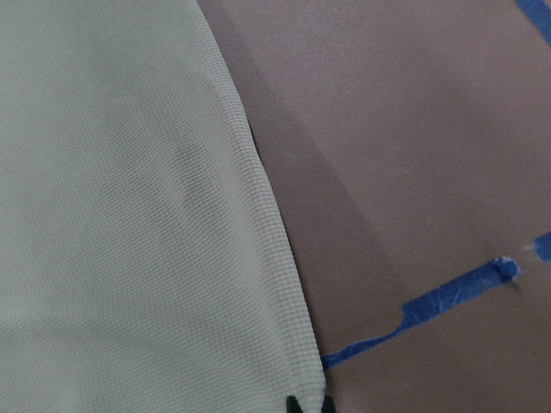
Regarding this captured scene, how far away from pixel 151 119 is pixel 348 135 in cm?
10.6

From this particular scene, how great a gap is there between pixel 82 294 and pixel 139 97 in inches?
4.33

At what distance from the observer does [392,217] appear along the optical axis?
0.589ft

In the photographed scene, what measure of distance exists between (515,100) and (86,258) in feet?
0.727

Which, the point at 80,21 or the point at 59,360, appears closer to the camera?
the point at 59,360

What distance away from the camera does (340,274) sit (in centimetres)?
18.0

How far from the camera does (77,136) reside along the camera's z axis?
228mm

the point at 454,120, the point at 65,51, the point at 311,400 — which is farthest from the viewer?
the point at 65,51

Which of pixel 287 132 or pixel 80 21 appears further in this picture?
pixel 80 21

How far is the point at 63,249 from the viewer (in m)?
0.214

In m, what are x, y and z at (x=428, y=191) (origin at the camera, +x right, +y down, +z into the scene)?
(0.068, -0.006, 0.178)

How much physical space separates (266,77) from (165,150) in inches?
2.57

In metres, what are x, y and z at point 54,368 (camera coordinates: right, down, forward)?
(-0.112, 0.083, 0.200)

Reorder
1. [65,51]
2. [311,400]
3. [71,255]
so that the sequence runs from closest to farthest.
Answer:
[311,400], [71,255], [65,51]

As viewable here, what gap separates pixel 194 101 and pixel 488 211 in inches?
5.99

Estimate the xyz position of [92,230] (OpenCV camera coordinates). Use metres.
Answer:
(-0.098, 0.013, 0.212)

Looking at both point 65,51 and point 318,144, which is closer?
point 318,144

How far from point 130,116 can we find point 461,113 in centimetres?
17.0

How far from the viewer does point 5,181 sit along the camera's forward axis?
235mm

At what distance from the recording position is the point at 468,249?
0.556 ft

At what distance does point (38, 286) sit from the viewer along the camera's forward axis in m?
0.213

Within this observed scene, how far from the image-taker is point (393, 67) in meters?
0.193

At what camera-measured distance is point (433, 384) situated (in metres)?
0.163
